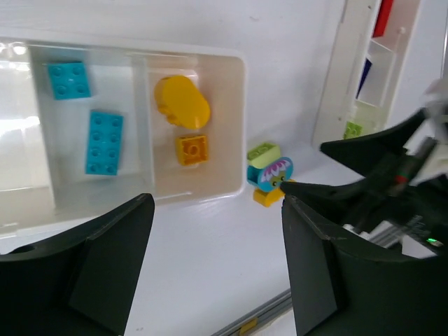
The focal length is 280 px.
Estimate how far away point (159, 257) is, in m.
0.366
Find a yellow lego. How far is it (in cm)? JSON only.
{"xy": [192, 150], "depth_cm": 32.9}
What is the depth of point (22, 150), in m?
0.265
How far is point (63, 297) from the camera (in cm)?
7.2
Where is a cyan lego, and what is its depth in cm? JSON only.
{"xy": [106, 126], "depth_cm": 27.4}
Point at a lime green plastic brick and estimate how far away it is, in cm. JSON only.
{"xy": [268, 152], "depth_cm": 37.1}
